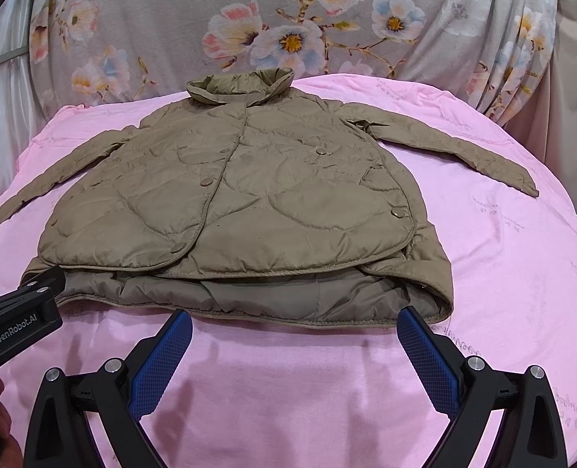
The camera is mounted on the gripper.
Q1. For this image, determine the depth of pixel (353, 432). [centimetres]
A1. From the lens, pixel (353, 432) is about 10.9 cm away.

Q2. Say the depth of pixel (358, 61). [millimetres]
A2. From the lens, pixel (358, 61) is about 600 mm away.

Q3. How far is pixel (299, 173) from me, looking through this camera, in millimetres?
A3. Relative to the camera, pixel (299, 173) sits at a depth of 255 mm.

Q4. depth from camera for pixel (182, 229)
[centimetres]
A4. From the viewpoint of this photo, pixel (182, 229) is 19.0 cm away.

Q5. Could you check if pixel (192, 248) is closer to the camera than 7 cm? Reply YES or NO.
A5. NO

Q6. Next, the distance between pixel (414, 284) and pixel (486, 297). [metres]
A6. A straight line from pixel (414, 284) to pixel (486, 297) would be 0.099 m long.

